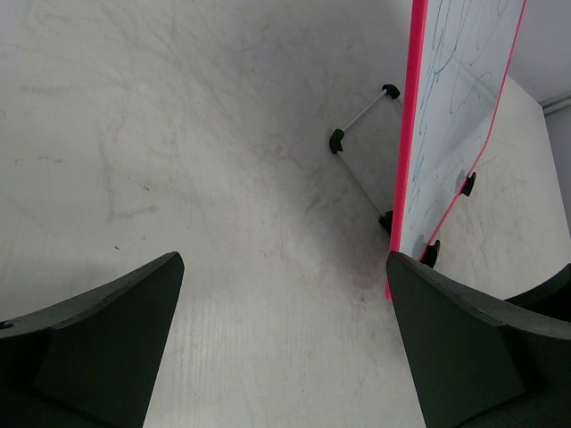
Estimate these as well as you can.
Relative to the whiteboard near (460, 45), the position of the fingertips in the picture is lower.
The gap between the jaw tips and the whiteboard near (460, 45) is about 20 cm.
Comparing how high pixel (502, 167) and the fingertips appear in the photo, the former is higher.
